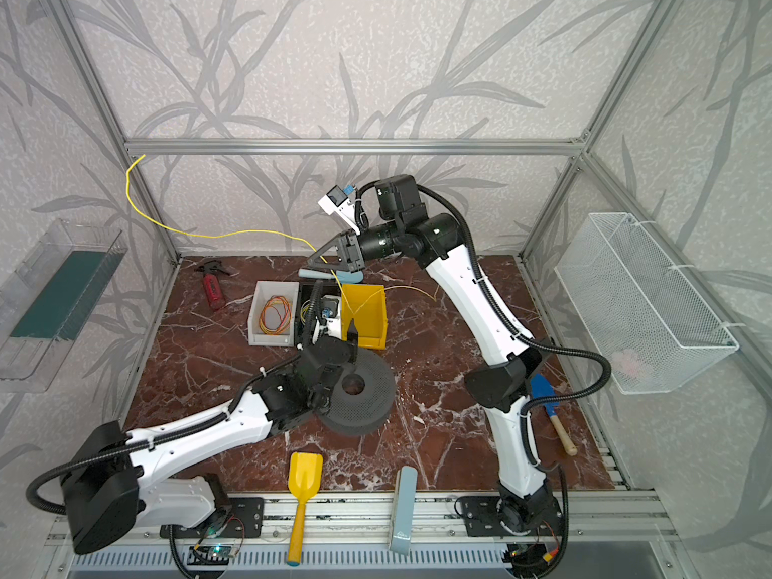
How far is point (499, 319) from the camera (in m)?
0.536
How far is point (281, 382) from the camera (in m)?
0.595
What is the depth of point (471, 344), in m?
1.024
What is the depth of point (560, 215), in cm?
111.0
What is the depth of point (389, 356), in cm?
99.9
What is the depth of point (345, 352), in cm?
56.8
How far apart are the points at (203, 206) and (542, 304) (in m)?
1.099
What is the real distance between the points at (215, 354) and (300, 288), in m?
0.292
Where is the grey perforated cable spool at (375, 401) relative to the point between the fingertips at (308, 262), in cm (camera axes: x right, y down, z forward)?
14.3, 30.9, 16.6
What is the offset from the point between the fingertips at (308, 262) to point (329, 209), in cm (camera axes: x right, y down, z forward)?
3.9, -8.9, -4.0
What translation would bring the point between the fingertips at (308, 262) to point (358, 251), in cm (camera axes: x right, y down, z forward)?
8.8, -1.4, -6.1
